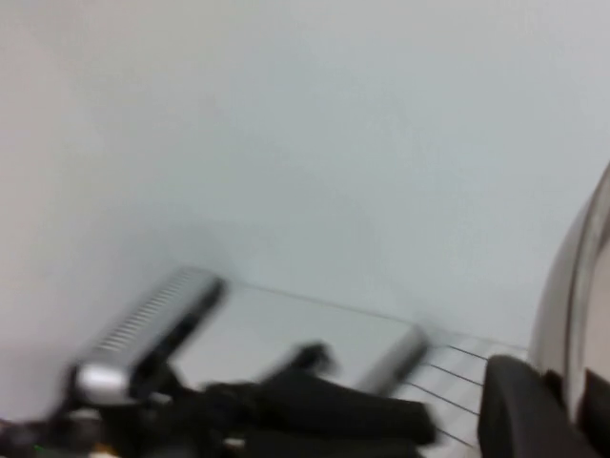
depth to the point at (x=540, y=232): 59.6cm
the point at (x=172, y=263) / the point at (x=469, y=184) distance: 88.3cm
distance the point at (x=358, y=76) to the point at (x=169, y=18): 31.8cm
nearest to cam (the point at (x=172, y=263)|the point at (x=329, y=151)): the point at (x=329, y=151)
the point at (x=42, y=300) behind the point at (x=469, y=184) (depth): 58.6cm
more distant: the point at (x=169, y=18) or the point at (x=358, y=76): the point at (x=169, y=18)
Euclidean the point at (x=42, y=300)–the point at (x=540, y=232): 100.5cm
